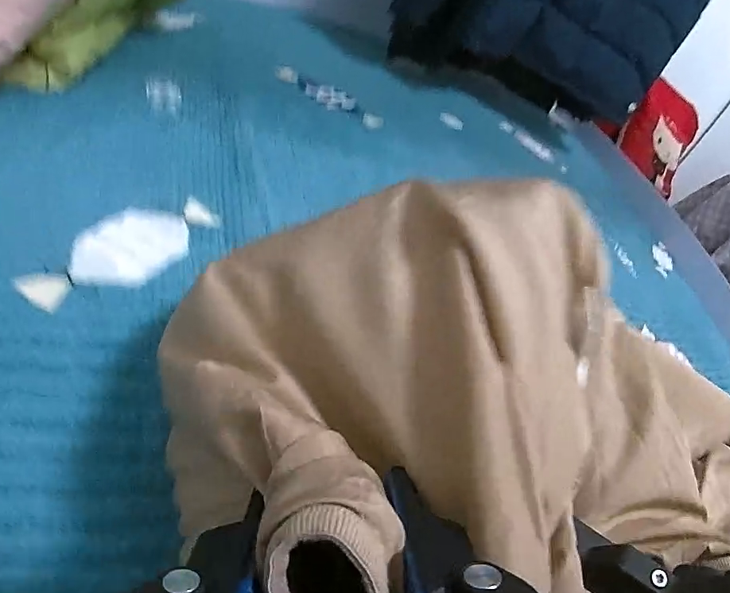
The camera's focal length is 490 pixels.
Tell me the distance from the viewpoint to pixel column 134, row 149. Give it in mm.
399 mm
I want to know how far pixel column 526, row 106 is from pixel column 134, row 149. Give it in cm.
109.5 cm
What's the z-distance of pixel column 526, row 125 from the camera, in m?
1.077 m
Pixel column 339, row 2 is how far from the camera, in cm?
96.4 cm
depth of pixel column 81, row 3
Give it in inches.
15.8 in
